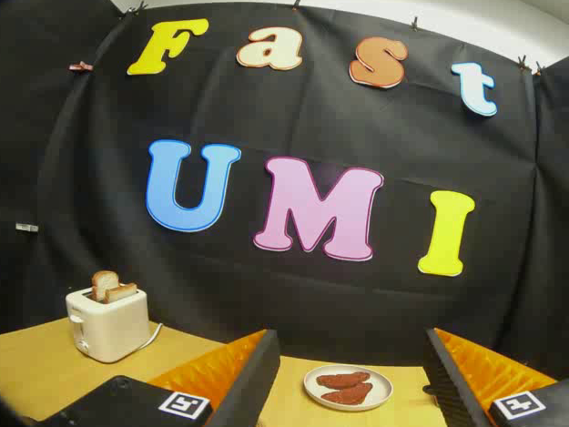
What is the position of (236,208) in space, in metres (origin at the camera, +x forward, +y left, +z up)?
(0.862, 0.142, 0.018)

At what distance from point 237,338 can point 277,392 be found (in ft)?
1.157

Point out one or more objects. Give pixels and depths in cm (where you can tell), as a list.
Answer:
- plate [347, 387]: 54.4 cm
- toaster [108, 323]

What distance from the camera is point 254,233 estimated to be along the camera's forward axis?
0.848 m

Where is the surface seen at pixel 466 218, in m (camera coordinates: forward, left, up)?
(0.767, -0.535, -0.020)

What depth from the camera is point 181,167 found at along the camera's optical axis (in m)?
0.900

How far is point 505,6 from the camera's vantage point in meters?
0.878

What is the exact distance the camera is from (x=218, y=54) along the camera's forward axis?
0.938 m

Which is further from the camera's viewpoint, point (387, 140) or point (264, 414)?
point (387, 140)

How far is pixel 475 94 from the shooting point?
0.808m

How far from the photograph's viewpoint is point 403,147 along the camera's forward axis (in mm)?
816

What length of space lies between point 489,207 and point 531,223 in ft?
0.594

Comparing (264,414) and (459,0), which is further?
(459,0)

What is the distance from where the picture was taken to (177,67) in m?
0.955

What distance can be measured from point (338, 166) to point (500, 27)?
1.197 meters

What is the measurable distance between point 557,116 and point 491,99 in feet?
0.876

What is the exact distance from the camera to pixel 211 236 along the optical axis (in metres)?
0.865

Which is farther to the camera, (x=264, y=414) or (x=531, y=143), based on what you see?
(x=531, y=143)
